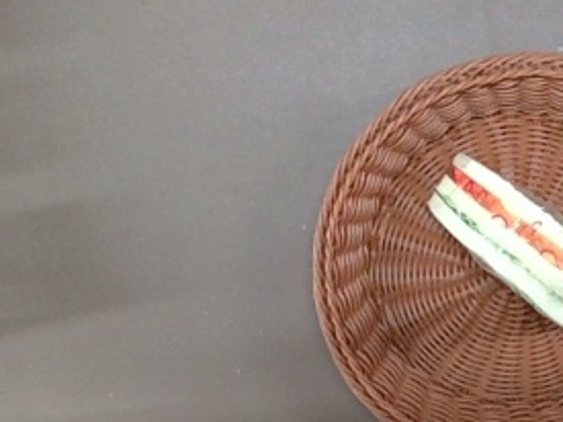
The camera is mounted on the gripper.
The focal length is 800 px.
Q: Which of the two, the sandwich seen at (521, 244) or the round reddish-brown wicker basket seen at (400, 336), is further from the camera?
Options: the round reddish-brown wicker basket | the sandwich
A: the round reddish-brown wicker basket
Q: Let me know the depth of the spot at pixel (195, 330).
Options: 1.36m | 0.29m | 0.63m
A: 0.63m
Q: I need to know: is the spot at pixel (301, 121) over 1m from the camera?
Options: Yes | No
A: No
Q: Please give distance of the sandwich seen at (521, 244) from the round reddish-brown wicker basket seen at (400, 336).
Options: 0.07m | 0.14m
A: 0.14m
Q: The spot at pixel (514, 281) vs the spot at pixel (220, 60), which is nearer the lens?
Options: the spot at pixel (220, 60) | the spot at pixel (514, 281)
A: the spot at pixel (514, 281)
